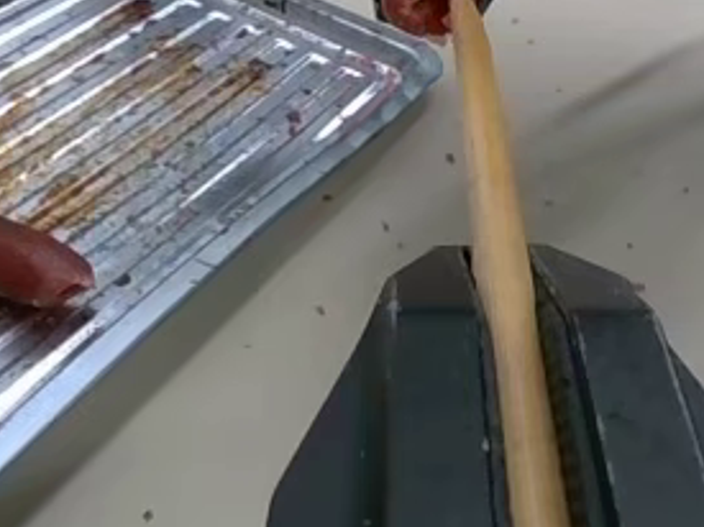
Measured from the camera, the farther of the surface at (700, 443) and the surface at (541, 65) is the surface at (541, 65).
The distance between the camera and the surface at (165, 336) comes out to 22.8 cm.
The surface at (610, 374) sits 7.1 cm from the camera.
The surface at (449, 505) sits 6.3 cm from the camera.
The estimated depth of the surface at (666, 356) from the camera is 7.3 cm.
The z-distance from the camera to the surface at (587, 454) is 6.8 cm.
The vector from the surface at (610, 374) to the surface at (587, 454) has a length of 0.6 cm.
Straight-line distance, the surface at (541, 65) to the surface at (700, 443): 29.3 cm.
